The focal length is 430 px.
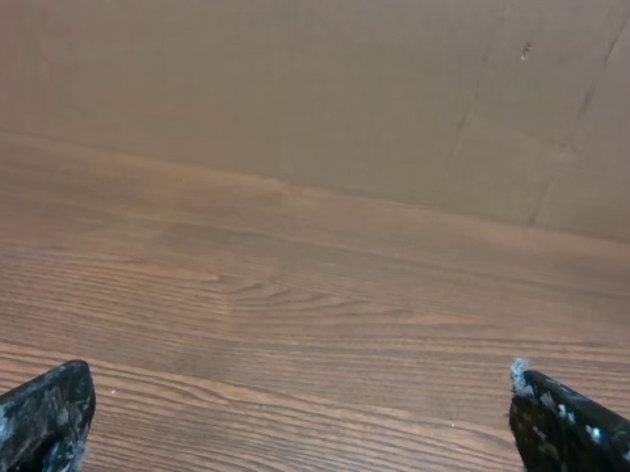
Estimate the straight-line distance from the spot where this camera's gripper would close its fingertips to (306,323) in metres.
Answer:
0.28

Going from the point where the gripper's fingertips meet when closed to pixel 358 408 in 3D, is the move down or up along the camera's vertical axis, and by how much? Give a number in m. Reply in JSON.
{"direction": "down", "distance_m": 0.087}

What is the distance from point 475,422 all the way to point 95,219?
16.20 inches

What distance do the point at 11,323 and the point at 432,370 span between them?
32.6 centimetres

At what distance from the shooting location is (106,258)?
0.40 metres

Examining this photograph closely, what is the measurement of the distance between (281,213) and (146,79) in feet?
0.87

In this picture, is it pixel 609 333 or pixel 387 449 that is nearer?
pixel 387 449

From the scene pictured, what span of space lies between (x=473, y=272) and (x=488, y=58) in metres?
0.27

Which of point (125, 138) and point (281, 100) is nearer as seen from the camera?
point (281, 100)

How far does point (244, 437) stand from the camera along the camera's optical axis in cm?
26.6

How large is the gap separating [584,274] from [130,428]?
0.52 m

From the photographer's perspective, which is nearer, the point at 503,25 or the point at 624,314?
the point at 624,314

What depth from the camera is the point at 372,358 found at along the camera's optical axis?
13.49 inches

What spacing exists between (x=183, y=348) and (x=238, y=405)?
0.218 ft

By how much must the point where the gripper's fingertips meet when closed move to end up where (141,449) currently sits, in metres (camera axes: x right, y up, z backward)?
(-0.101, -0.092, -0.154)

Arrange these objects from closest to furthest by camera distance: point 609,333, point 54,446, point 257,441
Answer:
point 54,446
point 257,441
point 609,333

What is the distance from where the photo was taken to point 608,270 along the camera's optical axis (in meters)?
0.54

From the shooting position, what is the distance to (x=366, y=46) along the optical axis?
0.53 meters

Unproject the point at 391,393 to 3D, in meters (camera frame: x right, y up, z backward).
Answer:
(0.057, -0.117, -0.315)

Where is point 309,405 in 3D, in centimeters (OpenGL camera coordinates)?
(-0.4, -11.8, -29.4)

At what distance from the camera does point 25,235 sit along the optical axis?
41.1 centimetres

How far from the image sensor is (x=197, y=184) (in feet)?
1.86

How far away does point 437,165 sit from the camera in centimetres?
60.0

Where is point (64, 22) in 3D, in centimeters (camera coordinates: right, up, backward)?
(-32.6, 27.8, -54.7)

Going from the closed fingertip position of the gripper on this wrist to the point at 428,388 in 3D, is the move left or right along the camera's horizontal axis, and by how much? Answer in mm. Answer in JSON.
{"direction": "right", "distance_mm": 89}

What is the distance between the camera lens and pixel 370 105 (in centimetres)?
56.7

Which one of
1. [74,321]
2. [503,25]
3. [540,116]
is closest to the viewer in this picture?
[74,321]
